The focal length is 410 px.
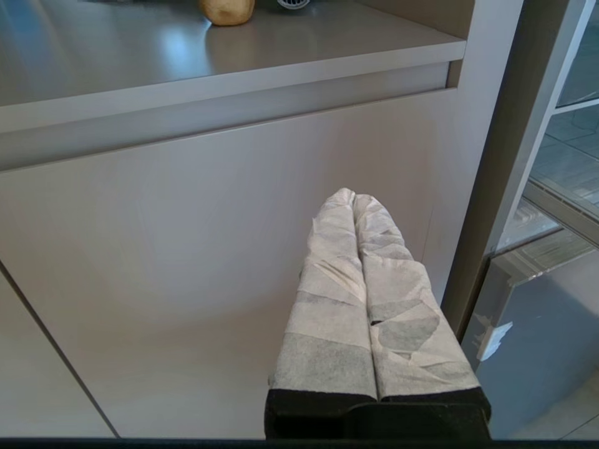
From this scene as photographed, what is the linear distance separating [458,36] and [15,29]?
41.7 centimetres

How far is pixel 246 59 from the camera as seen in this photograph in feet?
1.084

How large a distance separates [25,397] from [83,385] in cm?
5.1

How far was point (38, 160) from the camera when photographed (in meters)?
0.300

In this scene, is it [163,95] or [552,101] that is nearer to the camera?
[163,95]

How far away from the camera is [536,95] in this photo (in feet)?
1.427

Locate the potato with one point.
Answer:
(226, 10)

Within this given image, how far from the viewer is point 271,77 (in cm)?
31.8

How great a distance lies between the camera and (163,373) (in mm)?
473

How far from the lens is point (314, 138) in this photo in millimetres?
364

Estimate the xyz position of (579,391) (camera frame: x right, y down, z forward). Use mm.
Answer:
(840, 502, 1163)

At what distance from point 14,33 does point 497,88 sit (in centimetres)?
46.9

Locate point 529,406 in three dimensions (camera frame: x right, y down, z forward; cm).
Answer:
(60.4, 47.9, 102.6)

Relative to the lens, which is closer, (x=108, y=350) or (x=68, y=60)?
(x=68, y=60)

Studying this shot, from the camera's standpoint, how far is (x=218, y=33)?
15.26 inches

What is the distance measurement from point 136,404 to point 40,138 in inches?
13.27

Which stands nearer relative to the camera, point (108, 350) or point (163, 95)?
point (163, 95)

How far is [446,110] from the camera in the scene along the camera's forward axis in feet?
1.318
